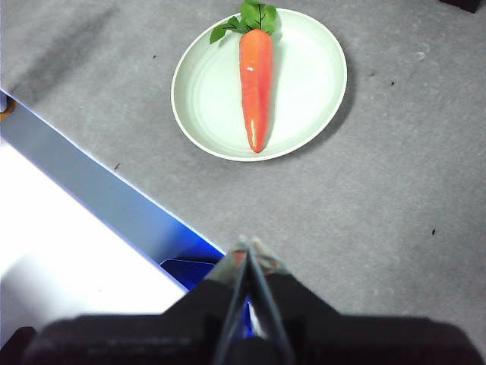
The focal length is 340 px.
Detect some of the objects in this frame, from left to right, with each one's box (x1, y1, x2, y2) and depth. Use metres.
- light green plate: [171, 9, 347, 161]; 0.393 m
- orange carrot: [239, 29, 273, 153]; 0.382 m

